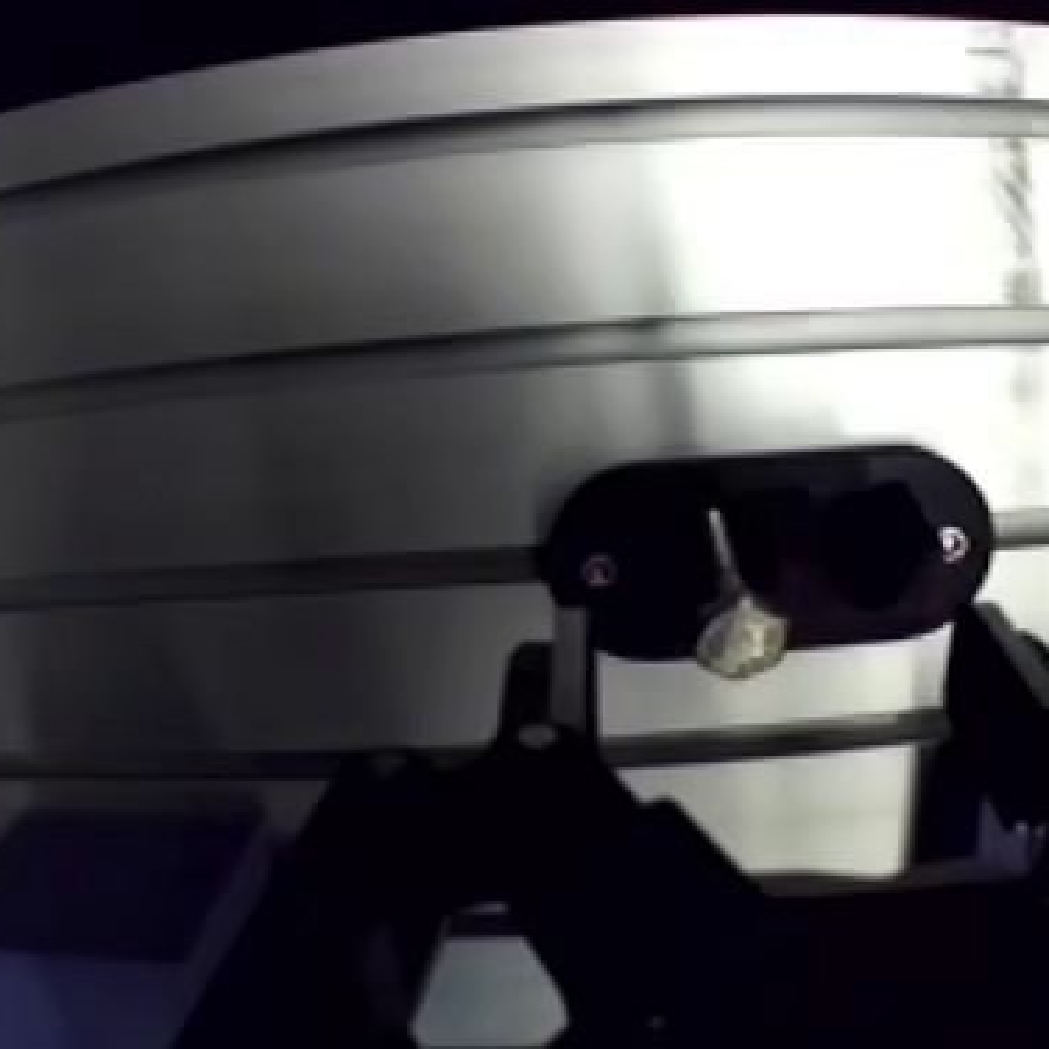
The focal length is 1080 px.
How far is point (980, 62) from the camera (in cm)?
22.2
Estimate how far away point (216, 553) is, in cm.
25.0
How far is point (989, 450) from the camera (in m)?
0.24
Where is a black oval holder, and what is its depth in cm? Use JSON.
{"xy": [835, 511], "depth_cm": 23.8}
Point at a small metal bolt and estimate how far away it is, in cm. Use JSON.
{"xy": [952, 537], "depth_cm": 23.7}
